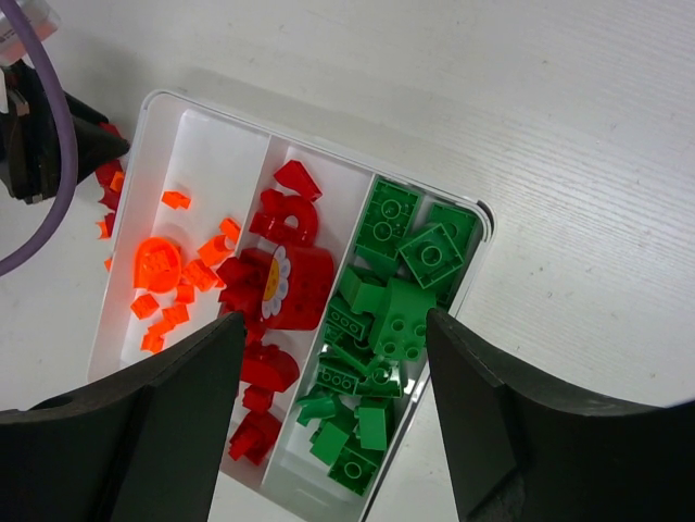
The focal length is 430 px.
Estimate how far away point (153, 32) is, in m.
0.357
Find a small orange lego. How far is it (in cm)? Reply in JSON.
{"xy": [172, 198], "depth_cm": 34.9}
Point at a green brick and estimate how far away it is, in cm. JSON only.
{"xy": [430, 255], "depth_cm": 27.9}
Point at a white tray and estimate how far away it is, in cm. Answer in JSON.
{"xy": [213, 154], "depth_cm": 34.9}
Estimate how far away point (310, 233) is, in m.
0.319
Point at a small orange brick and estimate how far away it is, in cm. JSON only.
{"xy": [143, 307], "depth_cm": 37.2}
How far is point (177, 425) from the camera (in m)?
0.092
